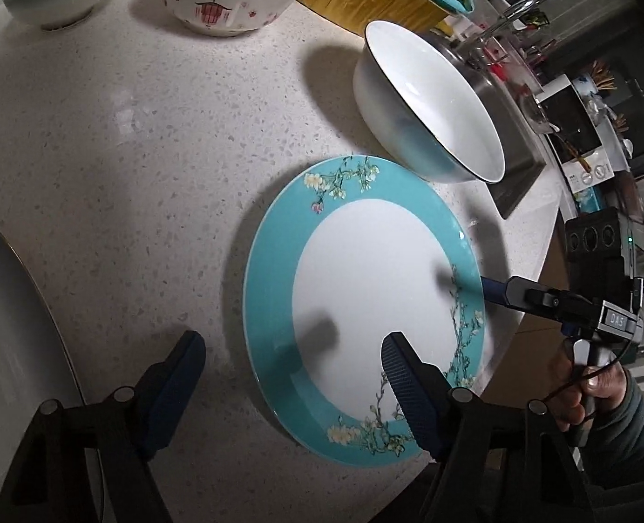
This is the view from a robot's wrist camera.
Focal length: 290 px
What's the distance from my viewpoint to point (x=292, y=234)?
Its depth is about 14.5 centimetres.
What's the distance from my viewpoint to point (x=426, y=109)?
Its depth is about 26.6 centimetres.
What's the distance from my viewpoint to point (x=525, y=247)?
Its depth is about 37.9 centimetres.
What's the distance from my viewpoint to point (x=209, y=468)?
Its depth is about 10.7 centimetres.
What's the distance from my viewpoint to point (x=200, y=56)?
Its depth is about 15.2 centimetres.
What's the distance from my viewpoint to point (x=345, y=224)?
Its depth is about 17.3 centimetres.
